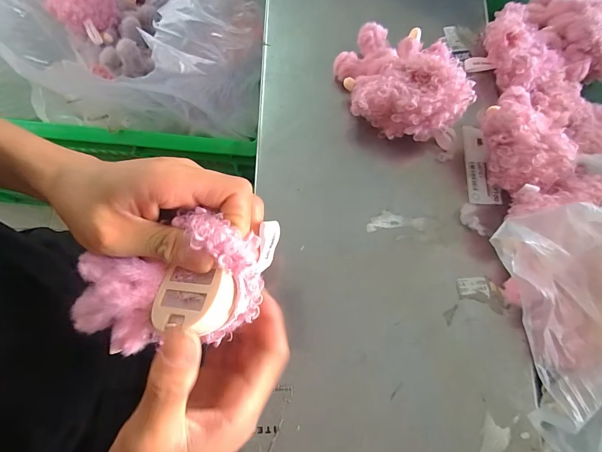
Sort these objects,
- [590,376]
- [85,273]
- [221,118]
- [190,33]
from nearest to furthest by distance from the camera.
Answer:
[85,273], [590,376], [190,33], [221,118]

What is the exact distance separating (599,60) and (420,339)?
336 mm

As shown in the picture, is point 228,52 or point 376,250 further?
point 228,52

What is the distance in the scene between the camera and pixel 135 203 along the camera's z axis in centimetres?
18.6

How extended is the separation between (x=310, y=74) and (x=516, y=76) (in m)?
0.197

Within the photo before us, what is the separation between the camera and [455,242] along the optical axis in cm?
29.5

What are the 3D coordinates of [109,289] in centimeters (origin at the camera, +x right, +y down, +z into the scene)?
(-11.2, 3.7, 18.9)

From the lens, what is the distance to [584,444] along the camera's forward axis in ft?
0.834

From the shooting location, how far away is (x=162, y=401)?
162 millimetres

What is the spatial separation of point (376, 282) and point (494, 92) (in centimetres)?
24.7

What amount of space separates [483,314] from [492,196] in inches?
4.29

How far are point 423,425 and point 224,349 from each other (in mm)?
169

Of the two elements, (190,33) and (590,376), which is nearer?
(590,376)

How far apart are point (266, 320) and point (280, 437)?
0.360 ft

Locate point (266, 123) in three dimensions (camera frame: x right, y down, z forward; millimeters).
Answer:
(-33, -100, 316)

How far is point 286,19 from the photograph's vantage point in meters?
0.340

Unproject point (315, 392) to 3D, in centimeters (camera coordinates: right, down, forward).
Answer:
(1.1, 13.3, 26.0)

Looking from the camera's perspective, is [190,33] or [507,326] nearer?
[507,326]

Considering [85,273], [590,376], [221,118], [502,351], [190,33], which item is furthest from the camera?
[221,118]

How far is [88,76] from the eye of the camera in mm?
288

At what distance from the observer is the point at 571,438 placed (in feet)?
0.834

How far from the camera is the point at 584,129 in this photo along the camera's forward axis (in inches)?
12.19

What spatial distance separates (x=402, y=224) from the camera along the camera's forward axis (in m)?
0.295
